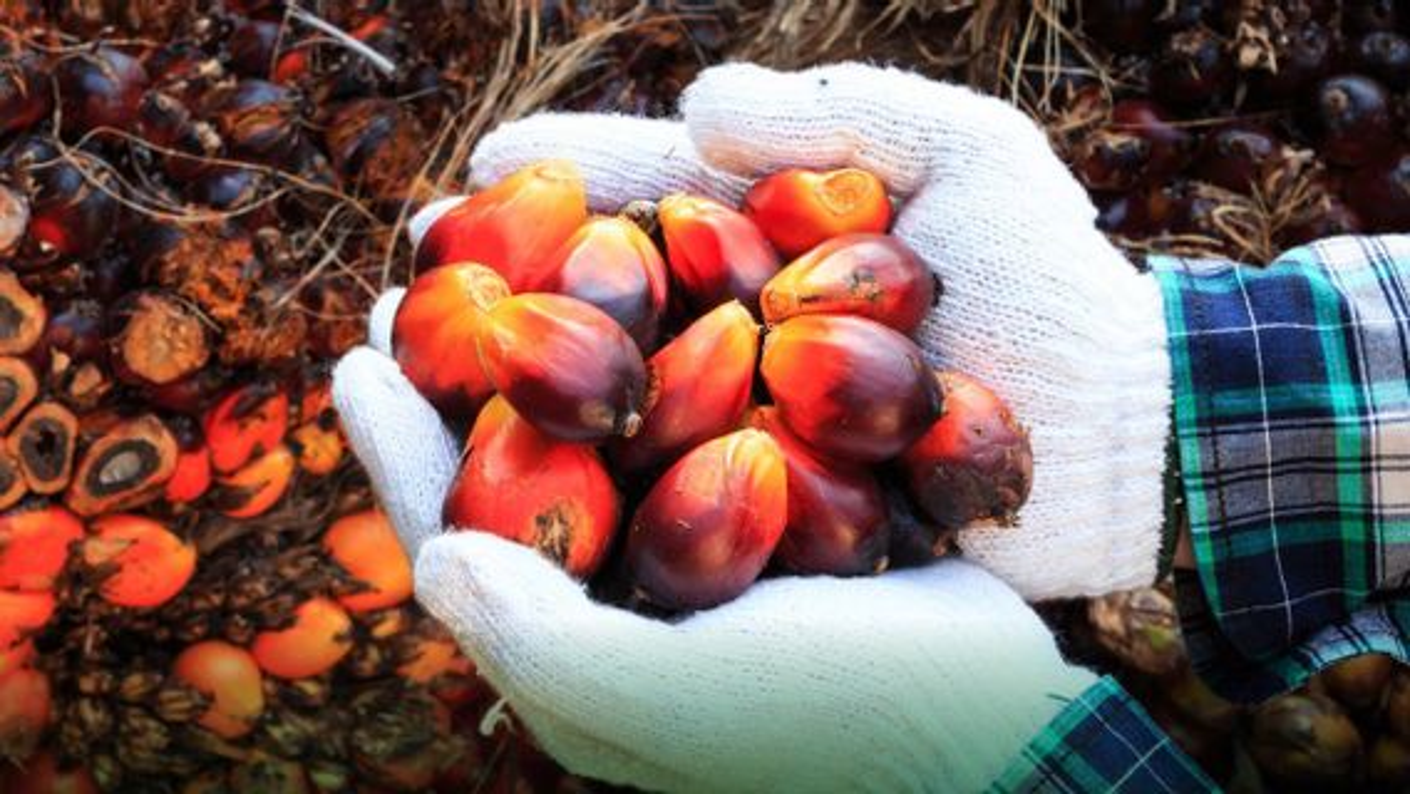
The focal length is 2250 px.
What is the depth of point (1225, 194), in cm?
80.1
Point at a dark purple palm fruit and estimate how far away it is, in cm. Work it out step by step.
Pixel: (1351, 120)
Opposite edges: (1341, 75), (1359, 165)
Apparent size = sqrt((1359 - 1341)**2 + (165 - 75)**2) = 92 px
Real size ~ 3.2 cm
Distance = focal length * real size / apparent size = 2250 * 3.2 / 92 = 78.3 cm
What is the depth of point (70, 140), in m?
0.668
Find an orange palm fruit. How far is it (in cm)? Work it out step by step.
Pixel: (850, 385)
Opposite edges: (765, 346), (929, 425)
Apparent size = sqrt((929 - 765)**2 + (425 - 346)**2) = 182 px
Real size ~ 4.3 cm
Distance = focal length * real size / apparent size = 2250 * 4.3 / 182 = 53.2 cm
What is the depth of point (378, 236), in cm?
73.1
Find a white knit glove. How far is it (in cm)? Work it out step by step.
Pixel: (986, 266)
Opposite edges: (703, 80), (1158, 452)
Apparent size = sqrt((1158 - 703)**2 + (452 - 80)**2) = 588 px
Real size ~ 15.6 cm
Distance = focal length * real size / apparent size = 2250 * 15.6 / 588 = 59.7 cm
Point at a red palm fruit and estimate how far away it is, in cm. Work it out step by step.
Pixel: (534, 490)
Opposite edges: (470, 445), (609, 542)
Apparent size = sqrt((609 - 470)**2 + (542 - 445)**2) = 169 px
Real size ~ 4.0 cm
Distance = focal length * real size / apparent size = 2250 * 4.0 / 169 = 53.3 cm
